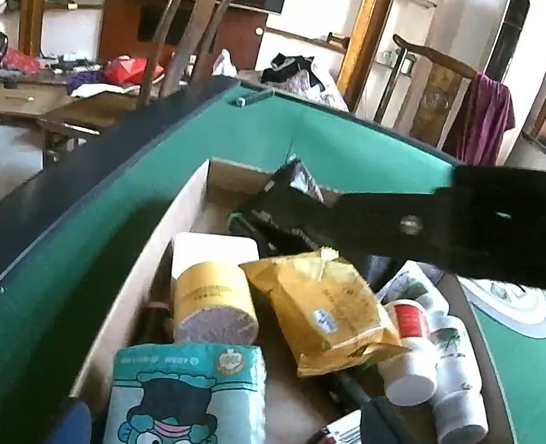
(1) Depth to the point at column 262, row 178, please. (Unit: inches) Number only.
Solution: 11.8
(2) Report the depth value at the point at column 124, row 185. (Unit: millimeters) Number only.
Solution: 305
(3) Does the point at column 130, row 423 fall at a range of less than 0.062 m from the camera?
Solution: nope
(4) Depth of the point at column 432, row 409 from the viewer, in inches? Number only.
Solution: 6.9
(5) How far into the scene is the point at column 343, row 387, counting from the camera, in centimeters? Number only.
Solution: 16.8
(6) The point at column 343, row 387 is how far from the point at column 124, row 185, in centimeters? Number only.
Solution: 23.7
